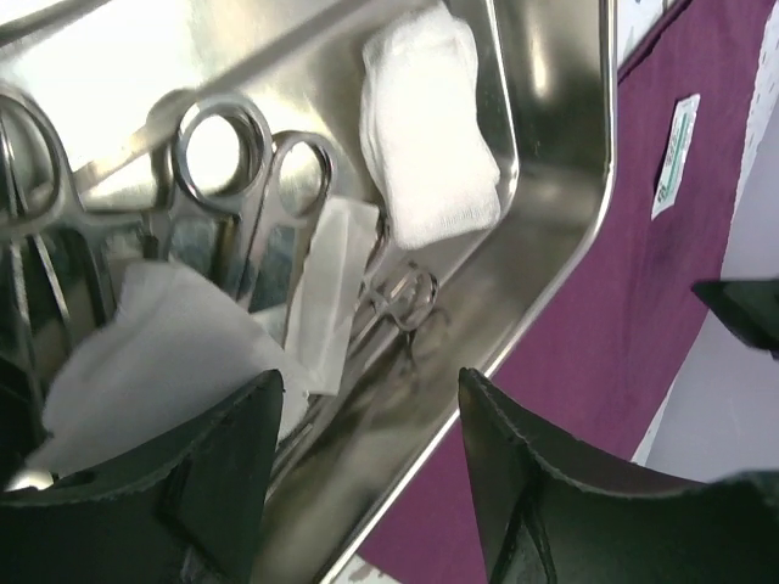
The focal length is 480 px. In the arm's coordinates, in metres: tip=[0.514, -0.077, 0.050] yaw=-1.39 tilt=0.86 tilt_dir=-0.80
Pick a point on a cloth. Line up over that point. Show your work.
Cloth: at (433, 169)
Spot straight below the gripper: (313, 340)
Gap right in the picture ≈ 0.051 m
Gap up in the picture ≈ 0.055 m
Picture right, in the arm's axes = (cos(yaw), sin(yaw)) = (cos(-1.39), sin(-1.39)) = (0.180, -0.984)
Picture up, in the arm's axes = (-sin(yaw), cos(yaw)) = (0.984, 0.180)
Move = gap right * picture right + gap up * picture up = 0.051 * (0.180, -0.984) + 0.055 * (0.984, 0.180) = (0.063, -0.040) m
New position = tip + move = (0.514, -0.077) + (0.063, -0.040) = (0.577, -0.117) m
Length of the move = sqrt(0.063^2 + (-0.040)^2) = 0.075 m
Lined up before the move (within 0.02 m)? 0.075 >= 0.02, so no
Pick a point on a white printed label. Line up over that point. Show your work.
White printed label: at (685, 112)
Spot straight below the gripper: (313, 340)
Gap right in the picture ≈ 0.357 m
Gap up in the picture ≈ 0.069 m
Picture right, in the arm's axes = (cos(yaw), sin(yaw)) = (cos(-1.39), sin(-1.39)) = (0.180, -0.984)
Picture up, in the arm's axes = (-sin(yaw), cos(yaw)) = (0.984, 0.180)
Move = gap right * picture right + gap up * picture up = 0.357 * (0.180, -0.984) + 0.069 * (0.984, 0.180) = (0.132, -0.339) m
New position = tip + move = (0.514, -0.077) + (0.132, -0.339) = (0.646, -0.416) m
Length of the move = sqrt(0.132^2 + (-0.339)^2) = 0.364 m
Lined up before the move (within 0.02 m)? 0.364 >= 0.02, so no
